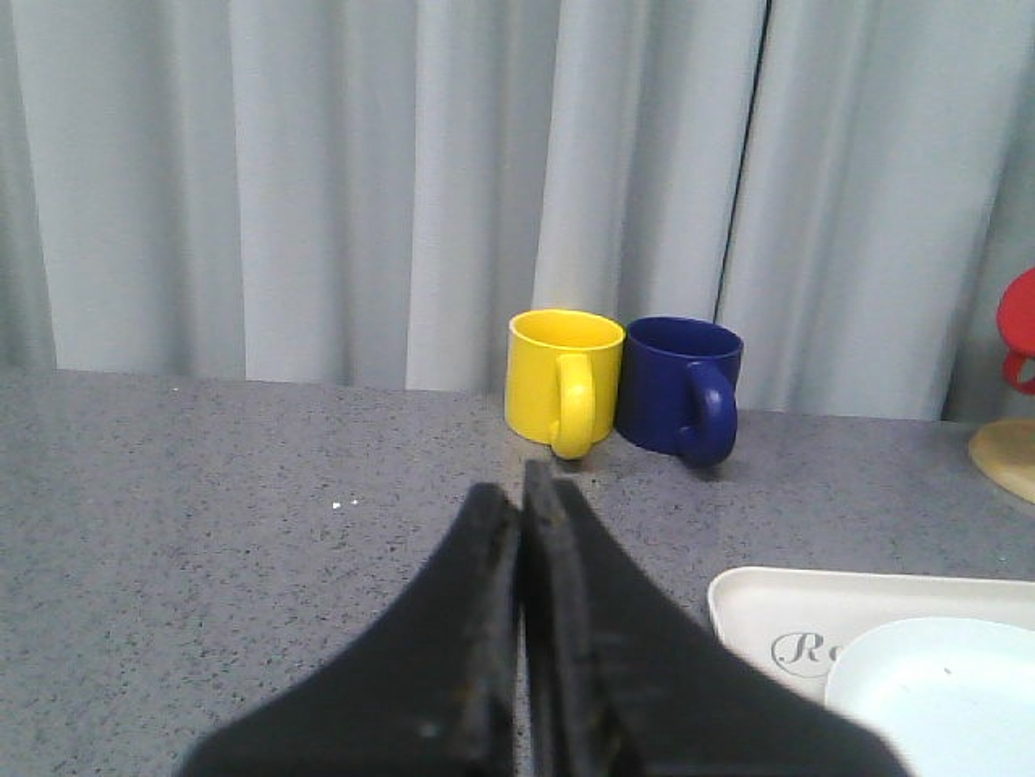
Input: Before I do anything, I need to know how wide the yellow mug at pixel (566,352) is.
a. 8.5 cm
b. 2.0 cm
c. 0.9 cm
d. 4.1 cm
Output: a
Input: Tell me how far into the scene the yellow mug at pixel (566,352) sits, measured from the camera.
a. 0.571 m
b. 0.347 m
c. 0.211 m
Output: a
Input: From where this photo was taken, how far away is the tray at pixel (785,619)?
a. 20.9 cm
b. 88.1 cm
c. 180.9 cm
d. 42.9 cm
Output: d
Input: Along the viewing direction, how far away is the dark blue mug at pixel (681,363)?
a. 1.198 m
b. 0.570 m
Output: b
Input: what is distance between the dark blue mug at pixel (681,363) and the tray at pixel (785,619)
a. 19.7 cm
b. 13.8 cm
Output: a
